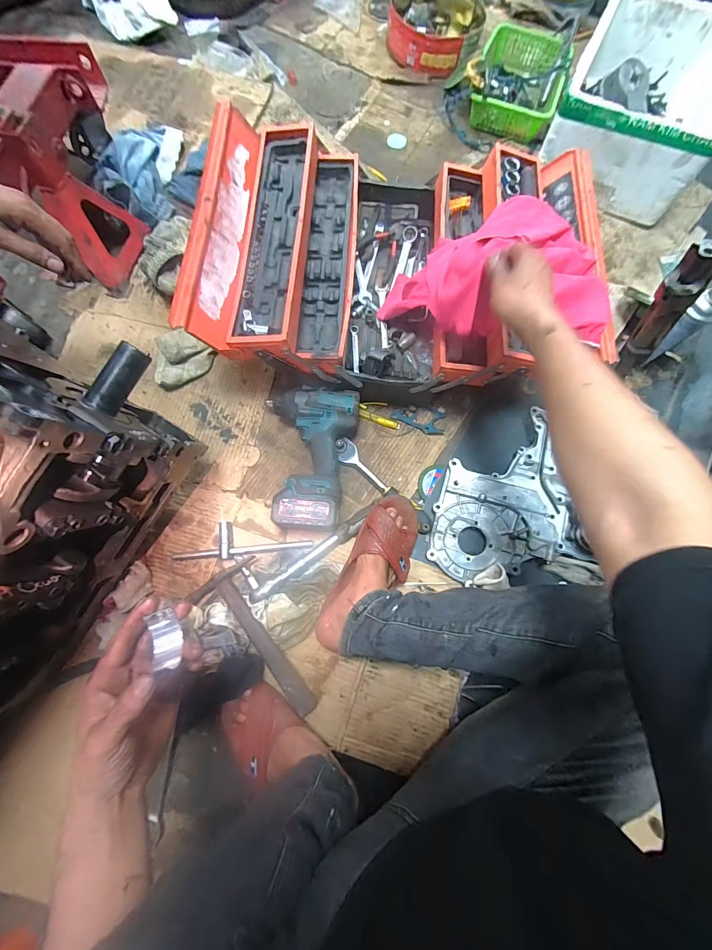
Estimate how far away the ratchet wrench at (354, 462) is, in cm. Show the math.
Edge pixels: (336, 444), (430, 529)
Physical size across the line of sight ≈ 24.2 cm
Size in pixels = √((430 - 336)² + (529 - 444)²) = 127 px
Focal length ≈ 350 px
Depth = focal length · physical size / size in pixels = 350 · 24.2 / 127 = 66.7 cm
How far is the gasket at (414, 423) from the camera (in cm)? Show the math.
Edge pixels: (390, 417), (444, 418)
Physical size across the line of sight ≈ 11.1 cm
Size in pixels = √((444 - 390)² + (418 - 417)²) = 54 px
Depth = focal length · physical size / size in pixels = 350 · 11.1 / 54 = 71.9 cm
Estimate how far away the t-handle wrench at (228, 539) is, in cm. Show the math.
Edge pixels: (185, 552), (307, 550)
Physical size across the line of sight ≈ 22.4 cm
Size in pixels = √((307 - 185)² + (552 - 550)²) = 122 px
Depth = focal length · physical size / size in pixels = 350 · 22.4 / 122 = 64.3 cm
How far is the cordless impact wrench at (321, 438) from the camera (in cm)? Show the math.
Edge pixels: (316, 389), (313, 530)
Physical size across the line of sight ≈ 26.2 cm
Size in pixels = √((316 - 313)² + (530 - 389)²) = 141 px
Depth = focal length · physical size / size in pixels = 350 · 26.2 / 141 = 65.0 cm
